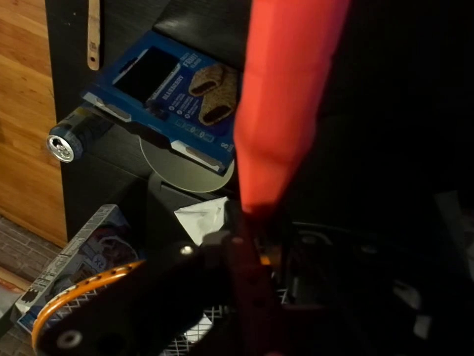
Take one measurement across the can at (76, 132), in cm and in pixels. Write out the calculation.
Physical size: about 6.6 cm
Endpoints: (63, 119), (90, 146)
Apparent size = sqrt((90 - 63)^2 + (146 - 119)^2) = 38 px
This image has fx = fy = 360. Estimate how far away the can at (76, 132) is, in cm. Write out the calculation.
Distance = focal length * physical size / apparent size = 360 * 6.6 / 38 = 62.5 cm
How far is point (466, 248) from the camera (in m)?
0.492
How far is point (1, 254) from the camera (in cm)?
336.6
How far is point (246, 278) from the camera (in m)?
0.102
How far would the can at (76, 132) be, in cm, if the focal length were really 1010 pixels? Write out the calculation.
Distance = focal length * physical size / apparent size = 1010 * 6.6 / 38 = 175.4 cm
